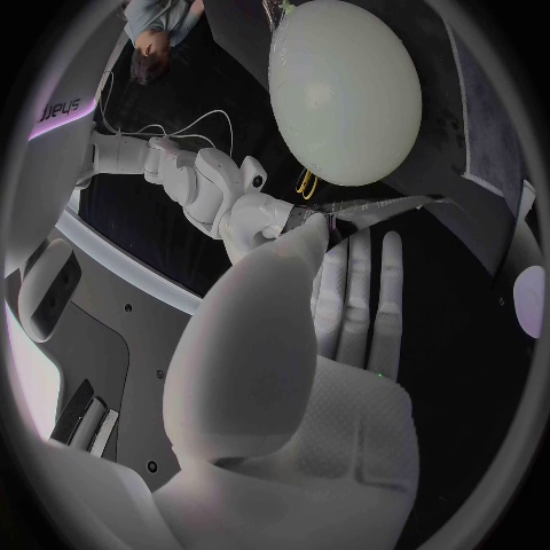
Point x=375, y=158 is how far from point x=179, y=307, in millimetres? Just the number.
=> 1714
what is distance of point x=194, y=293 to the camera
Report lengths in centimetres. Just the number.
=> 160.3
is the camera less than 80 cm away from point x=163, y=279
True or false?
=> False
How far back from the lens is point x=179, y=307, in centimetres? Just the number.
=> 139.3
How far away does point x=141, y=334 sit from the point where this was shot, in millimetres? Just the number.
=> 1014
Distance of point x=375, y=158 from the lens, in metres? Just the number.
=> 0.100
